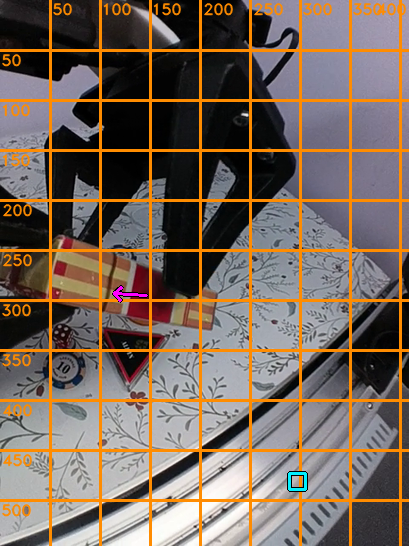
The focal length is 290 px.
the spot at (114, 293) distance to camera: 8.9 centimeters
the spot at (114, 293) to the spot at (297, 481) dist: 23.5 centimeters
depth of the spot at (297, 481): 20.1 centimeters
